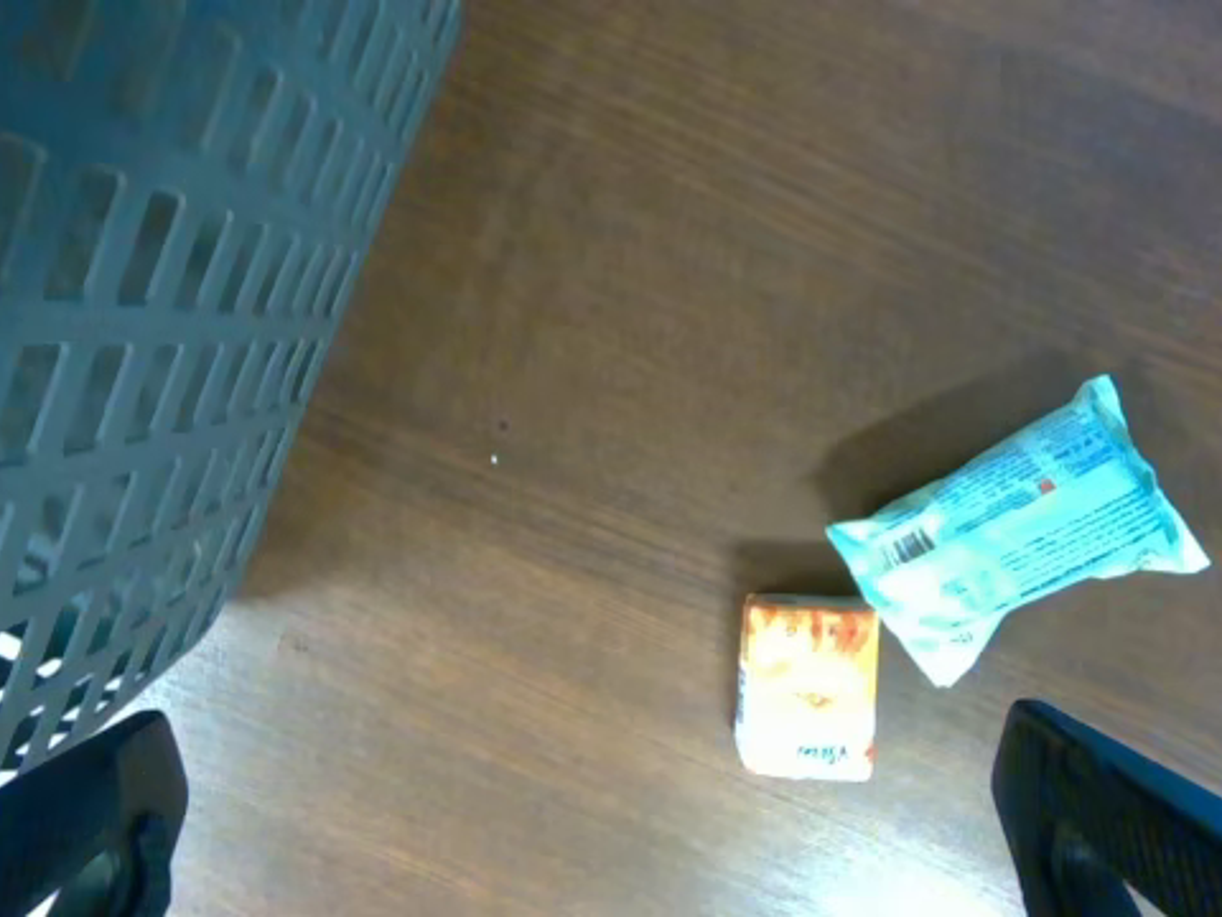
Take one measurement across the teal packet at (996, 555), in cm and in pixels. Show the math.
True size ≈ 11.5 cm
Opposite edges: (881, 618), (1152, 471)
Size in the image = √((1152 - 881)² + (618 - 471)²) = 308 px
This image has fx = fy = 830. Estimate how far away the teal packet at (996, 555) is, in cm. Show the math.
Distance = focal length · true size / size in the image = 830 · 11.5 / 308 = 31.0 cm
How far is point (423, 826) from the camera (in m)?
0.394
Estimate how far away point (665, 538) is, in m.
0.370
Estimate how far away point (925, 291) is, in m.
0.350
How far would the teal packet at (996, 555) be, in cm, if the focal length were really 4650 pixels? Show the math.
Distance = focal length · true size / size in the image = 4650 · 11.5 / 308 = 173.6 cm
